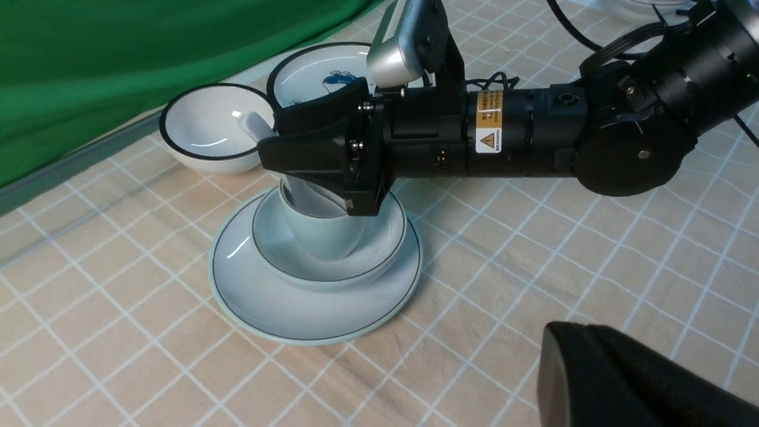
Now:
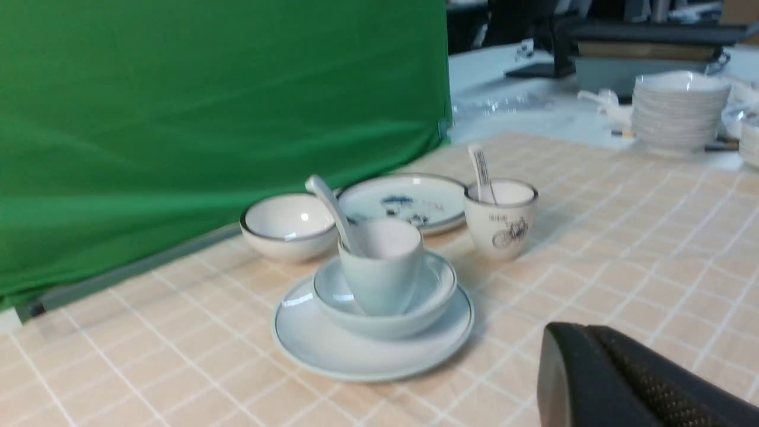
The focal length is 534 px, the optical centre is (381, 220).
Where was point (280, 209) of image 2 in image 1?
[204, 107]
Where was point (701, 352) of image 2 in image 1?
[639, 298]
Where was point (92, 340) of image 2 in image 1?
[10, 283]
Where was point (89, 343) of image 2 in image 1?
[7, 286]
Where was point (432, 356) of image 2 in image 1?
[379, 310]
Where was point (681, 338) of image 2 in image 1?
[620, 278]
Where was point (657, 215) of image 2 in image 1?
hidden
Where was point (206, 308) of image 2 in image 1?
[134, 237]
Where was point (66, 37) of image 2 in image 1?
out of view
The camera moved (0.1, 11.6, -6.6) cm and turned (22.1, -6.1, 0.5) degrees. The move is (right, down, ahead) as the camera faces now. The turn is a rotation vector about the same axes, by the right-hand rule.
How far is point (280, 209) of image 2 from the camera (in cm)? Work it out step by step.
Same point in image 1: (204, 107)
Lens distortion: small
Without the rotation = (204, 107) rotated by (-22.1, 6.1, -0.5) degrees = (266, 317)
Parallax in y = 317 − 209 = 108 px
Pixels from centre = 317 − 220 = 97 px
Depth = (focal length × move down − pixels from centre × move ahead) / parallax = (534 × 11.6 − 97 × (-6.6)) / 108 = (6194.4 − (-640.2)) / 108 = 6834.6 / 108 = 63.3 cm
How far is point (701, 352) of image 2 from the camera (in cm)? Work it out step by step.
Same point in image 1: (639, 298)
Lens distortion: small
Without the rotation = (639, 298) rotated by (-22.1, 6.1, -0.5) degrees = (763, 545)
Parallax in y = 545 − 352 = 193 px
Pixels from centre = 545 − 220 = 325 px
Depth = (focal length × move down − pixels from centre × move ahead) / parallax = (534 × 11.6 − 325 × (-6.6)) / 193 = (6194.4 − (-2145)) / 193 = 8339.4 / 193 = 43.2 cm
